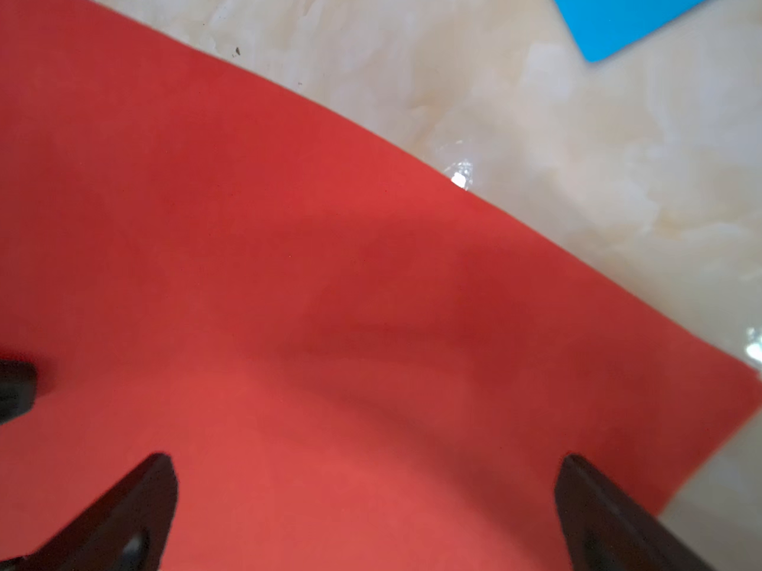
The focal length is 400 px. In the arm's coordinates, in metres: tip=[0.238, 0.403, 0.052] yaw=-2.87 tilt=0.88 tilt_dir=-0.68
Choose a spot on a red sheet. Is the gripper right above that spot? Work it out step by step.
Red sheet: at (415, 408)
Spot straight below the gripper: (434, 457)
Gap right in the picture ≈ -0.006 m
Gap up in the picture ≈ 0.013 m
Picture right, in the arm's axes = (cos(yaw), sin(yaw)) = (cos(-2.87), sin(-2.87)) = (-0.963, -0.268)
Picture up, in the arm's axes = (-sin(yaw), cos(yaw)) = (0.268, -0.963)
Move = gap right × picture right + gap up × picture up = -0.006 × (-0.963, -0.268) + 0.013 × (0.268, -0.963) = (0.009, -0.011) m
Goal = tip + move = (0.238, 0.403) + (0.009, -0.011) = (0.247, 0.392) m
Length of the move = √(0.009² + (-0.011)²) = 0.014 m
Lined up (within 0.02 m)? 0.014 < 0.02, so yes
